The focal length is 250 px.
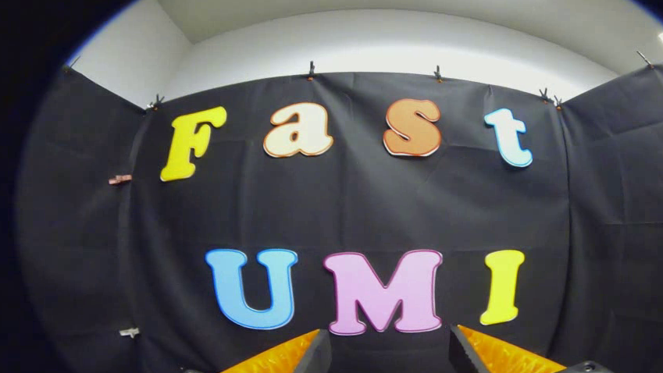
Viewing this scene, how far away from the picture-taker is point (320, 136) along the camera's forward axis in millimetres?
805

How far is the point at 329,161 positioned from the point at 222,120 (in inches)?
19.09

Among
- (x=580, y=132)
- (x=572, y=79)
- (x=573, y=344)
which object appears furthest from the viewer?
(x=572, y=79)

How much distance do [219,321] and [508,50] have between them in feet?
6.93

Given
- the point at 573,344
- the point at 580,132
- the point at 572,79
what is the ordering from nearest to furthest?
the point at 573,344
the point at 580,132
the point at 572,79

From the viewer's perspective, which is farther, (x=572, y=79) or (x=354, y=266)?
(x=572, y=79)

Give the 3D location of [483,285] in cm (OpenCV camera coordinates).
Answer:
(45.2, 34.3, 60.2)

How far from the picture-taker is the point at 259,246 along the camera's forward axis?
0.73 m

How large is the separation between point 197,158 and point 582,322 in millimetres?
1606

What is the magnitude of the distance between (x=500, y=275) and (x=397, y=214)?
403 mm

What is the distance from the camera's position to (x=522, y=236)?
0.63 meters

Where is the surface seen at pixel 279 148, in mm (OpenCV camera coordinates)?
(-175, -144, 809)

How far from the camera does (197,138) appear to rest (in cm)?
86.6

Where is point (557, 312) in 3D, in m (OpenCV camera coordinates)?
(0.801, 0.516, 0.514)

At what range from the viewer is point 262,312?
0.68m

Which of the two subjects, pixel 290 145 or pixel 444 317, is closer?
pixel 444 317

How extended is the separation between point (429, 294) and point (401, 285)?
8.9cm

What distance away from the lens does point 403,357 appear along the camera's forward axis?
1.875 ft

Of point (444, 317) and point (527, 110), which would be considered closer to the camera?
point (444, 317)

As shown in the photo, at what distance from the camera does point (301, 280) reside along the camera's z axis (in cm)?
68.8

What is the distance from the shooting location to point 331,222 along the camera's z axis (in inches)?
28.49

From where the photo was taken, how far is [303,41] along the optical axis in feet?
3.88

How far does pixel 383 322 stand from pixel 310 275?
27.0 cm
